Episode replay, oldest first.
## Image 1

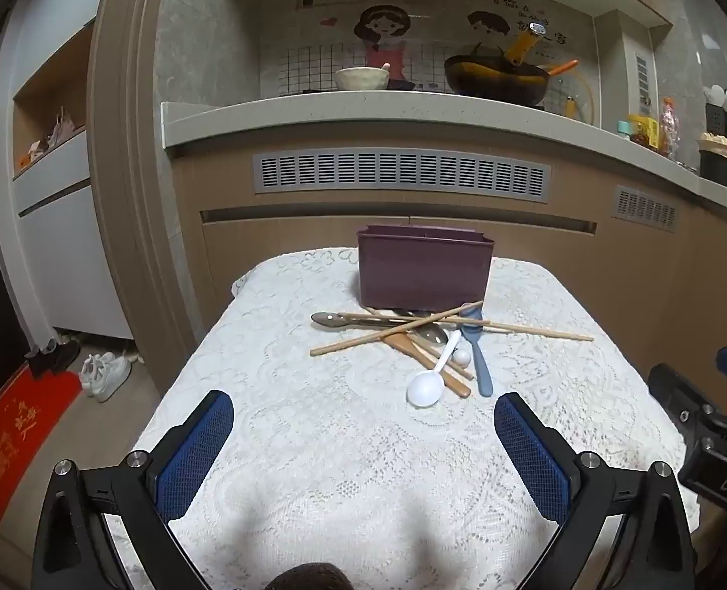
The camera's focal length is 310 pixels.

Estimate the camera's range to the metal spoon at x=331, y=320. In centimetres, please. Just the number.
40.2
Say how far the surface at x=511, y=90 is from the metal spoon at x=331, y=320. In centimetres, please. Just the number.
70.6
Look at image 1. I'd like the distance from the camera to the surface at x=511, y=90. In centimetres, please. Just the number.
58.1
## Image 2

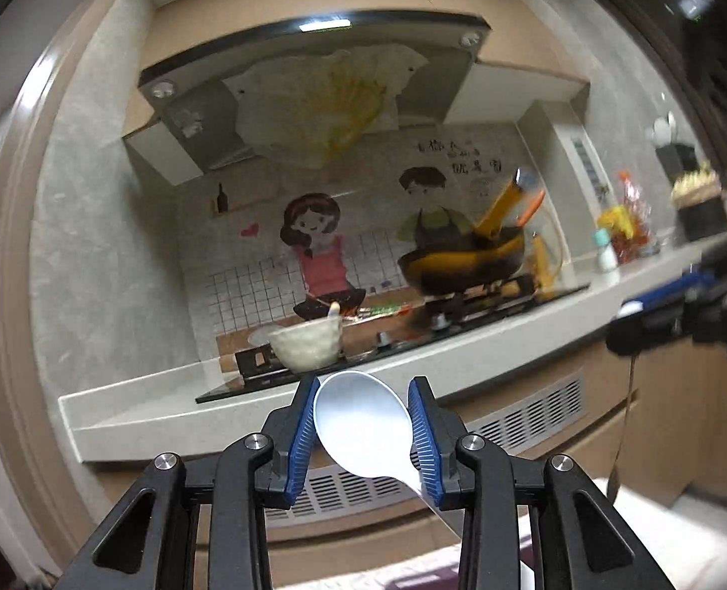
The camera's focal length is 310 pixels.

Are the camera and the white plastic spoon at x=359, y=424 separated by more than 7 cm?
yes
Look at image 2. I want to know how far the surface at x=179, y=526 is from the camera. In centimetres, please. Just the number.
4.8
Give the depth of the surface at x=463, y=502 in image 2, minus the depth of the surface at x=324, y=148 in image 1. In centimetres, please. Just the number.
-46.0
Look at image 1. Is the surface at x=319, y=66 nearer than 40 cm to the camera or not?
no
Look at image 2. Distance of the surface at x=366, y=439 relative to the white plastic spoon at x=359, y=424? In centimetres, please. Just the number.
0.6
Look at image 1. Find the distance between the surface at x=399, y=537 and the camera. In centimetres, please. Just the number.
16.9
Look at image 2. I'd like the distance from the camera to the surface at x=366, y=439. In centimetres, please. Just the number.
10.0
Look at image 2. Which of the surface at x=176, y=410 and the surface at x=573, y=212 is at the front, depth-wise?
surface at x=176, y=410
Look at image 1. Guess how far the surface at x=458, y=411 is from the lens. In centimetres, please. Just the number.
27.6
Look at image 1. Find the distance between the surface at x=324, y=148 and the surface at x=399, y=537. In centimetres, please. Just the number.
57.9
